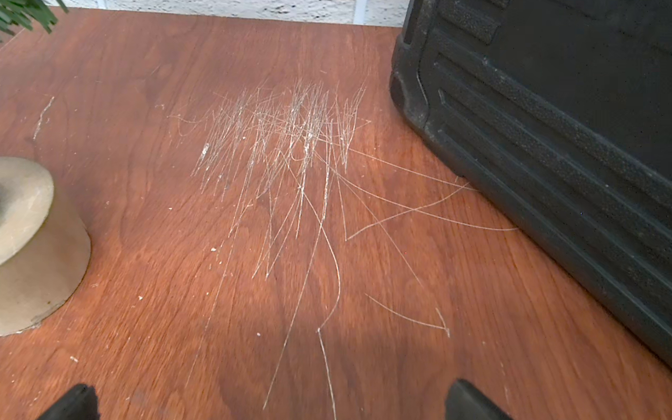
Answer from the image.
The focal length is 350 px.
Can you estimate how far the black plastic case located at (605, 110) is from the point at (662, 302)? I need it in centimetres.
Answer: 8.2
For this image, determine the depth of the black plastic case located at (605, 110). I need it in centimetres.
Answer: 16.9
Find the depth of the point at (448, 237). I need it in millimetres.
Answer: 224
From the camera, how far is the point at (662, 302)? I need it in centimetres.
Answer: 18.3
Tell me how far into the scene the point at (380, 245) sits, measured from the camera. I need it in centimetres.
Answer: 21.6
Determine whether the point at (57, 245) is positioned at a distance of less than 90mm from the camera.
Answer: no
